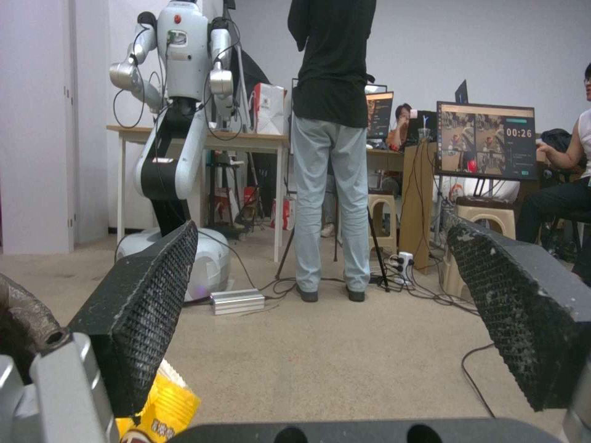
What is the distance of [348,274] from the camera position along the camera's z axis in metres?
1.562

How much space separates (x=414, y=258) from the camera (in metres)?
2.067

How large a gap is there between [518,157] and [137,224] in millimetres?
2845

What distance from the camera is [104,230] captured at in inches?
100.62

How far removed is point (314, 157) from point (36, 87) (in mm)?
1861

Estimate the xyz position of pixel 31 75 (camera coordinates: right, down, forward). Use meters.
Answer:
(-1.686, -0.690, 1.903)

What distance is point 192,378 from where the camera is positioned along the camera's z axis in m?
0.917

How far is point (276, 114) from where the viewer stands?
7.903 ft

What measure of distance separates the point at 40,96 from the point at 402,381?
7.955ft

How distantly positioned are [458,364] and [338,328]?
440 mm

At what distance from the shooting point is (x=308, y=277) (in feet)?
4.946

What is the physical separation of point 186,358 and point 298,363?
0.379 m

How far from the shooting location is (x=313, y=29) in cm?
142.1

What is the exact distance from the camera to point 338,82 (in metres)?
1.398

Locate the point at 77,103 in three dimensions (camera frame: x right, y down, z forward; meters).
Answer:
(-1.667, -0.668, 2.272)

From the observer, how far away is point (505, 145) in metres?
1.878

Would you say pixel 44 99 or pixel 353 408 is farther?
pixel 44 99

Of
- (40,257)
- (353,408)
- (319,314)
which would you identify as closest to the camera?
(353,408)

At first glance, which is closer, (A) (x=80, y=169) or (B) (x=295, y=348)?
(B) (x=295, y=348)

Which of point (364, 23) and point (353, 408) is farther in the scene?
point (364, 23)

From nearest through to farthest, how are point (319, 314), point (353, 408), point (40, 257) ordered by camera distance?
point (353, 408), point (319, 314), point (40, 257)

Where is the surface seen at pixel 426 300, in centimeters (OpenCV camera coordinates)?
(65.8, 30.4, 151.4)

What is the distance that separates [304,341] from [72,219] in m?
1.921
